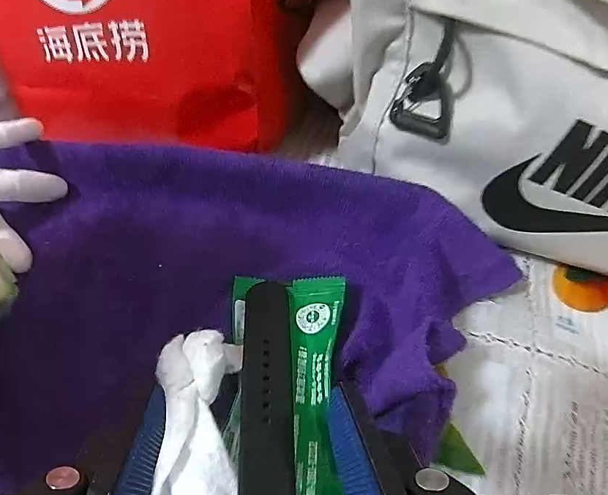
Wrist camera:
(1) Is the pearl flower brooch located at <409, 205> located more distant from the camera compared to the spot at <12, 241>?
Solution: I can't tell, because I don't see any pearl flower brooch.
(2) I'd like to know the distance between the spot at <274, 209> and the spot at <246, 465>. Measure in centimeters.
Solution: 14.3 centimetres
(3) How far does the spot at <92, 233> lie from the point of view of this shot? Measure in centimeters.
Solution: 24.9 centimetres
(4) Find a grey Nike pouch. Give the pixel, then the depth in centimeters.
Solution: <566, 109>, 19.1 centimetres
